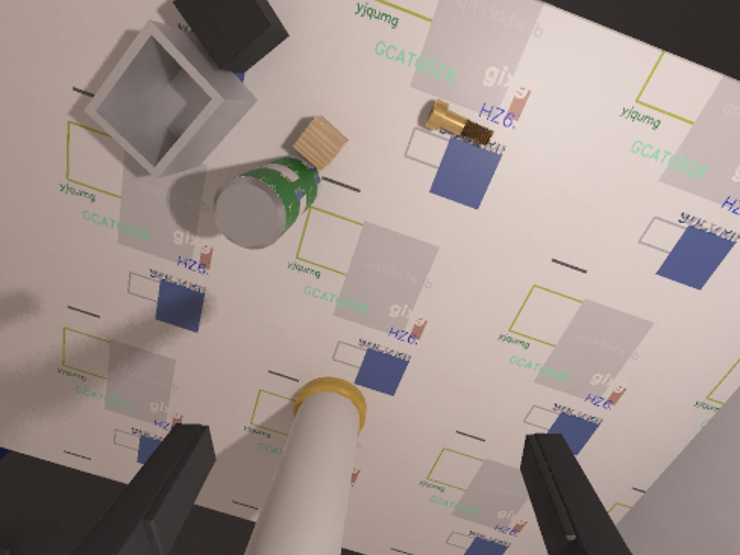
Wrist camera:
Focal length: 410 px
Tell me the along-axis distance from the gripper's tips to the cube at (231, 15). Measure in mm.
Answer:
Around 278 millimeters.
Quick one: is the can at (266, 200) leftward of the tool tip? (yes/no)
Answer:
Yes.
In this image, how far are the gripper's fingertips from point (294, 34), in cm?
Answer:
Around 36.9 centimeters.
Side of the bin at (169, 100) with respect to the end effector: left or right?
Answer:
Left.
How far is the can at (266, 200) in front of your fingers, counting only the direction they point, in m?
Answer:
Around 0.197 meters.
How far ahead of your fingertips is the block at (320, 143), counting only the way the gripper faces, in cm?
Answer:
Around 29.8 centimeters.
